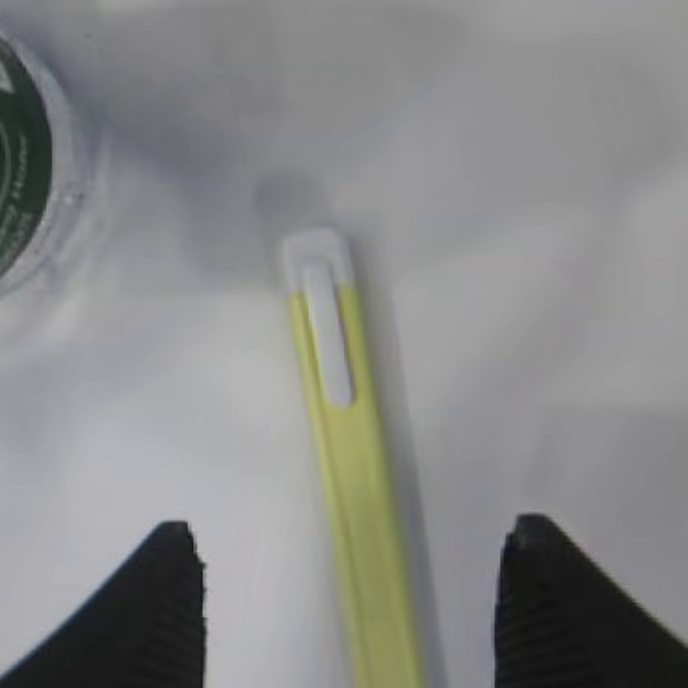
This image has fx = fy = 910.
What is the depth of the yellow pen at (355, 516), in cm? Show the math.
True span ≈ 1.5 cm
Opposite edges: (329, 521), (397, 509)
Span in the image = √((397 - 329)² + (521 - 509)²) = 69 px
Depth = focal length · true span / span in the image = 910 · 1.5 / 69 = 19.8 cm
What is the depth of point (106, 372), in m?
0.203
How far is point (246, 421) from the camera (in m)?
0.202
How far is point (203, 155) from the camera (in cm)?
19.6
